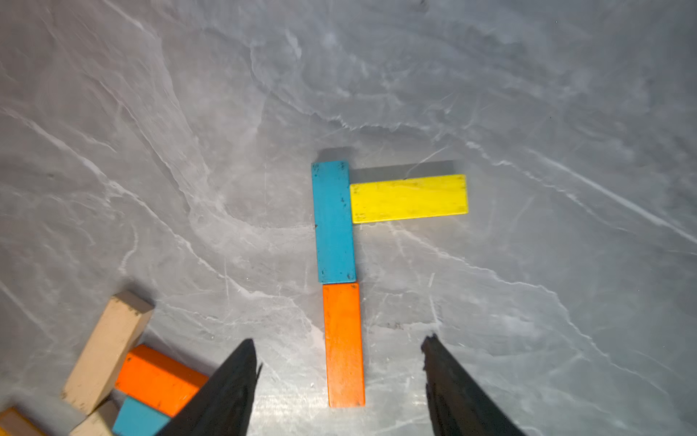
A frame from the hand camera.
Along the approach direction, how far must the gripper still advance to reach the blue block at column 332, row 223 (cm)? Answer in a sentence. The forward distance from the fingertips along the approach axis to the blue block at column 332, row 223 is 10.8 centimeters.
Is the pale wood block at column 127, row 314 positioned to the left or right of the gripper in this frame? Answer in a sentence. Relative to the end effector, the pale wood block at column 127, row 314 falls on the left.
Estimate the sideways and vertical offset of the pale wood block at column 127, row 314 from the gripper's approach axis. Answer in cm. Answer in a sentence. Move the gripper 17.6 centimeters to the left and 7.0 centimeters down.
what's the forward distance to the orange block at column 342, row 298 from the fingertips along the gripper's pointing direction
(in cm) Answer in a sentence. Along the gripper's pointing direction, the orange block at column 342, row 298 lies ahead of the fingertips by 8.2 centimeters.
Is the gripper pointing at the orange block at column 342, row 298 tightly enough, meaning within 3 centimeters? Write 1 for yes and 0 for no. 0
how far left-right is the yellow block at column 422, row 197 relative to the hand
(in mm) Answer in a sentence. I need to move sideways to line up with the yellow block at column 422, row 197, and the move is 62 millimeters to the right.
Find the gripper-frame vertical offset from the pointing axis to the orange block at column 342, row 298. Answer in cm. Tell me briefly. You'd move 5.5 centimeters down.
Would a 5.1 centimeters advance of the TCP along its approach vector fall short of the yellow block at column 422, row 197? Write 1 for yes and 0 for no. 1
